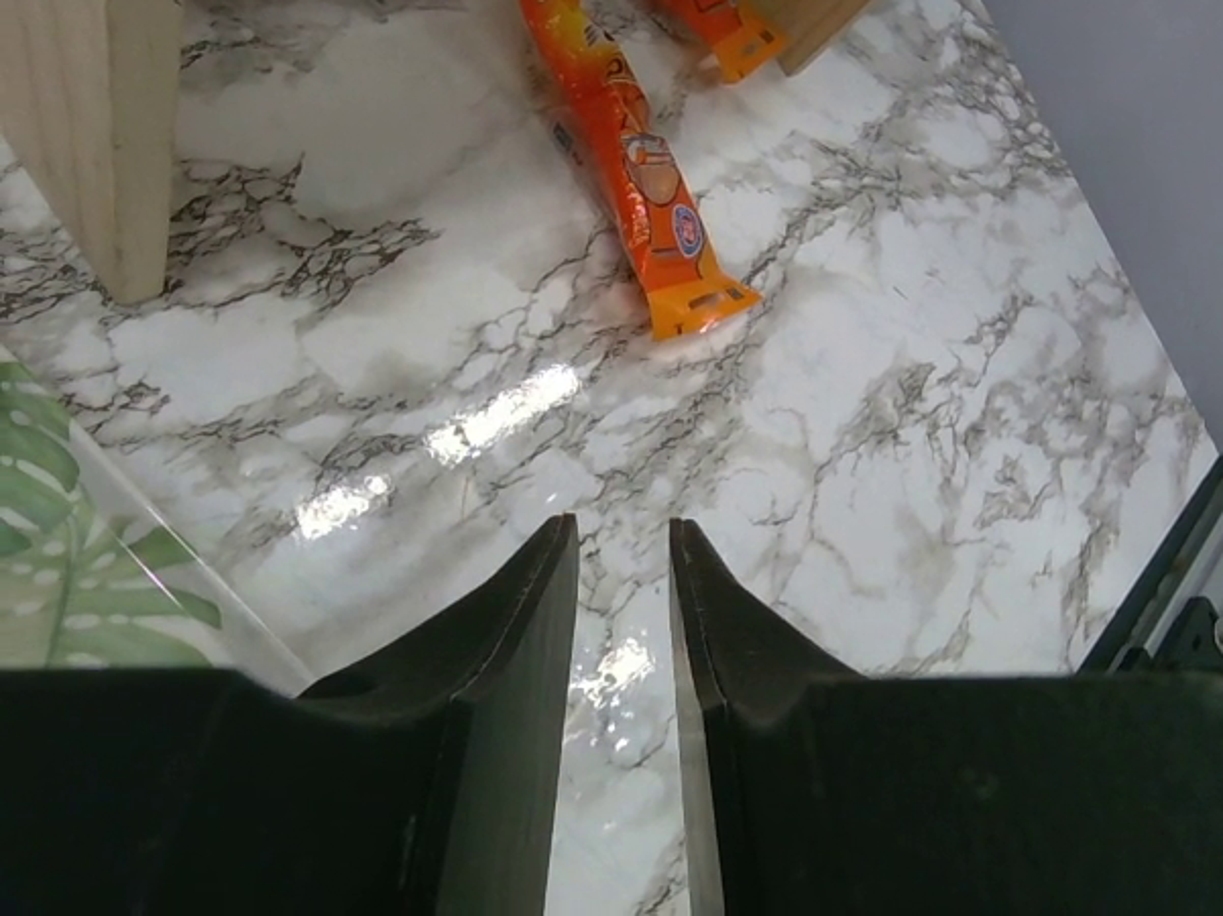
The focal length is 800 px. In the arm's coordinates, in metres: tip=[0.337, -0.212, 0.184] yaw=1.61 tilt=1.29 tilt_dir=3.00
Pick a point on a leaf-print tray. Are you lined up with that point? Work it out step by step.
Leaf-print tray: at (102, 589)
Spot straight below the gripper: (395, 631)
Error right in the picture ≈ -0.089 m
Error up in the picture ≈ 0.006 m
Picture right, in the arm's axes = (cos(yaw), sin(yaw)) = (cos(1.61), sin(1.61)) = (-0.039, 0.999)
Picture up, in the arm's axes = (-sin(yaw), cos(yaw)) = (-0.999, -0.039)
Move = error right · picture right + error up · picture up = -0.089 · (-0.039, 0.999) + 0.006 · (-0.999, -0.039) = (-0.003, -0.089) m
New position = tip + move = (0.337, -0.212) + (-0.003, -0.089) = (0.334, -0.301) m
Distance to move = √((-0.003)² + (-0.089)²) = 0.089 m
Lined up (within 0.02 m)? 0.089 ≥ 0.02, so no
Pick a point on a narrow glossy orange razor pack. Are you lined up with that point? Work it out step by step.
Narrow glossy orange razor pack: at (644, 192)
Spot straight below the gripper: (395, 631)
Error right in the picture ≈ 0.078 m
Error up in the picture ≈ 0.191 m
Picture right, in the arm's axes = (cos(yaw), sin(yaw)) = (cos(1.61), sin(1.61)) = (-0.039, 0.999)
Picture up, in the arm's axes = (-sin(yaw), cos(yaw)) = (-0.999, -0.039)
Move = error right · picture right + error up · picture up = 0.078 · (-0.039, 0.999) + 0.191 · (-0.999, -0.039) = (-0.194, 0.070) m
New position = tip + move = (0.337, -0.212) + (-0.194, 0.070) = (0.143, -0.142) m
Distance to move = √((-0.194)² + 0.070²) = 0.206 m
Lined up (within 0.02 m)? 0.206 ≥ 0.02, so no
